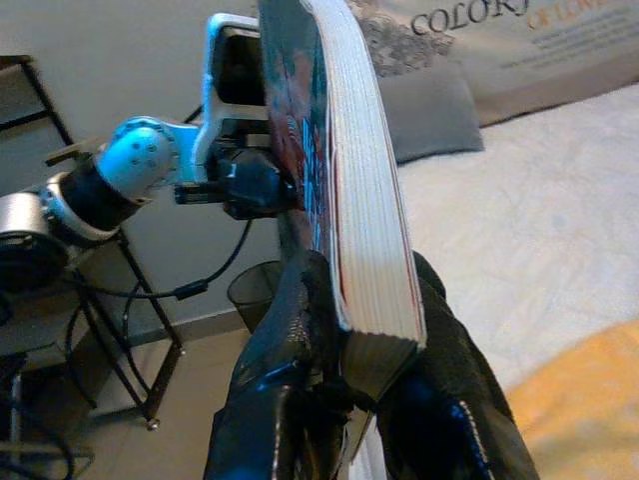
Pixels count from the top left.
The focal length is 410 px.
The range from the camera to the surface at column 335, row 327 is 6.4cm.
Given the surface at column 626, row 116 and the surface at column 294, row 322, the farther one from the lens is the surface at column 626, row 116.
The direct distance between the surface at column 69, row 228 and the surface at column 229, row 162 works out to 20.1cm.
The depth at the surface at column 601, row 27 is 95.4cm.
The surface at column 361, row 140 sits 7.7cm from the camera.
Subtracting the depth of the surface at column 229, row 162 from that of the surface at column 69, row 228 gives 12.0cm.
